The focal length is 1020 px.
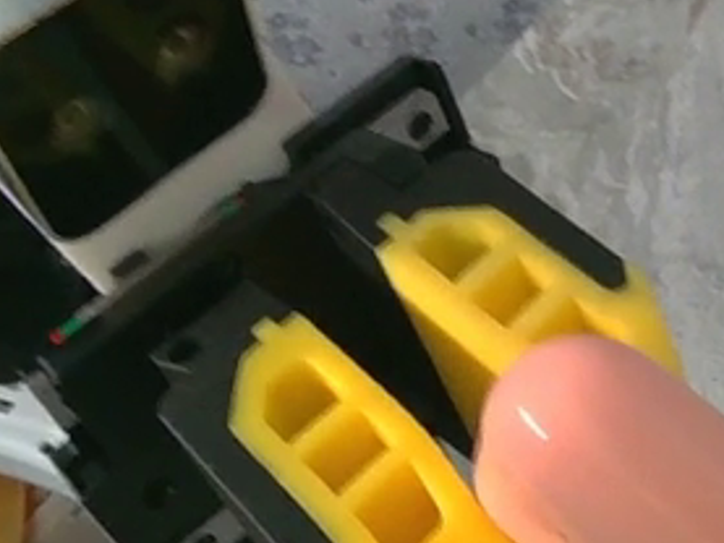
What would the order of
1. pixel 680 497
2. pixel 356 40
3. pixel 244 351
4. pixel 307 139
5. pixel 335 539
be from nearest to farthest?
pixel 680 497 → pixel 335 539 → pixel 244 351 → pixel 307 139 → pixel 356 40

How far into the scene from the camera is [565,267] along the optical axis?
157mm

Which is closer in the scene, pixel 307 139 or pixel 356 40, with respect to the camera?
pixel 307 139

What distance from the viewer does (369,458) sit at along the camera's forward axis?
0.149 meters

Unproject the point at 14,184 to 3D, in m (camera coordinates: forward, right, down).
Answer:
(0.144, -0.049, -0.012)

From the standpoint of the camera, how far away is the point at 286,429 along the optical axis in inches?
6.03

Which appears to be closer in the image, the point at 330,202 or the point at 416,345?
the point at 330,202

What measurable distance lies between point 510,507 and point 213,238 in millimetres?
74

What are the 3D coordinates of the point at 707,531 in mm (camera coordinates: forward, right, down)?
(111, 37, 28)

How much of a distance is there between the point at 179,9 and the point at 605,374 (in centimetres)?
7.5

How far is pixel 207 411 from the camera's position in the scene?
0.154m

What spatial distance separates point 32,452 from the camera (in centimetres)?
44.0

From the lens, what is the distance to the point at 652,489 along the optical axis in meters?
0.113

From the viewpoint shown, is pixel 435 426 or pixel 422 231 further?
pixel 435 426

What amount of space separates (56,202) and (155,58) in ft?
0.083

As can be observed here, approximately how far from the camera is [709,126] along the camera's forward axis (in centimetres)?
51.1

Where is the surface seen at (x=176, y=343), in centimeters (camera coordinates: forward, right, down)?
(16.7, -3.0, 1.1)

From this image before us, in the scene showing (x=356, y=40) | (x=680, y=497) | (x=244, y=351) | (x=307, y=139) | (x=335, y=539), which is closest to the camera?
(x=680, y=497)

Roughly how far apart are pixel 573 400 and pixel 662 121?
0.453 m

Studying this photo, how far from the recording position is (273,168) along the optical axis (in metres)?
0.193

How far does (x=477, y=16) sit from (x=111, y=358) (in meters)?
0.613

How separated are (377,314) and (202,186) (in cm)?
4.0

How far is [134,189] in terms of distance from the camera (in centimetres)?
15.7
